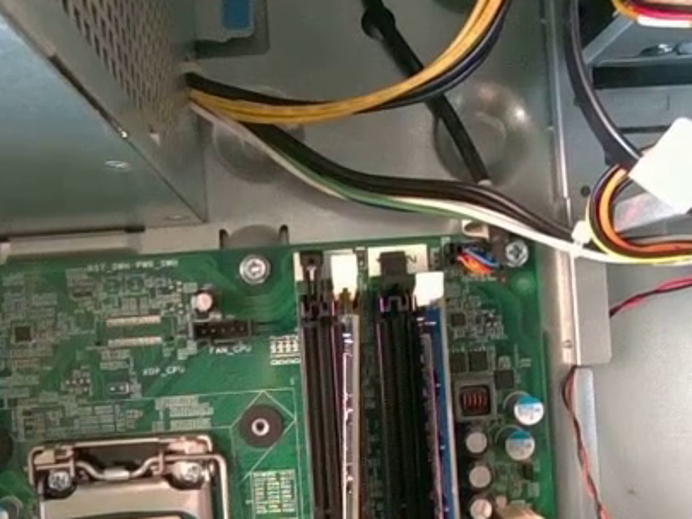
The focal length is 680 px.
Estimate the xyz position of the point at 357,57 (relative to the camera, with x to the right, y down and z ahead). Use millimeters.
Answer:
(3, -59, 207)

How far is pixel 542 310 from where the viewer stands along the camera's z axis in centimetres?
19.8

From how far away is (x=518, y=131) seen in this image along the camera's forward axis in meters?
0.21

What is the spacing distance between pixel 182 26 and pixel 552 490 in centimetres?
15.8

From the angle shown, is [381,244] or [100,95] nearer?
[100,95]

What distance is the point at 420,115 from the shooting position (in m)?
0.21

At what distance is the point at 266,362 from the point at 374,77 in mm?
90

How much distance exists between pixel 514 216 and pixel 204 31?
0.343 feet

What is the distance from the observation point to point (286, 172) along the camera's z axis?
20.1 centimetres

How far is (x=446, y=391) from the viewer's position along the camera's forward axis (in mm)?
164

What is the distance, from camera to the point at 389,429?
0.573 feet

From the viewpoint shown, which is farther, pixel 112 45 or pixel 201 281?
pixel 201 281

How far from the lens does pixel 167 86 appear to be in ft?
0.49

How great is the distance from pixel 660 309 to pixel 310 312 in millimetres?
109

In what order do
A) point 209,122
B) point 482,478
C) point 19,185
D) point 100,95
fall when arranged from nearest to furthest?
point 100,95 < point 19,185 < point 482,478 < point 209,122

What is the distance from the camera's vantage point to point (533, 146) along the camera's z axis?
209mm

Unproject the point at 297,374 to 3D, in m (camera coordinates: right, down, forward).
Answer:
(-0.014, 0.032, 0.187)

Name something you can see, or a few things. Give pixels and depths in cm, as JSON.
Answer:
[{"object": "green board", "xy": [107, 367], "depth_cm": 18.3}]
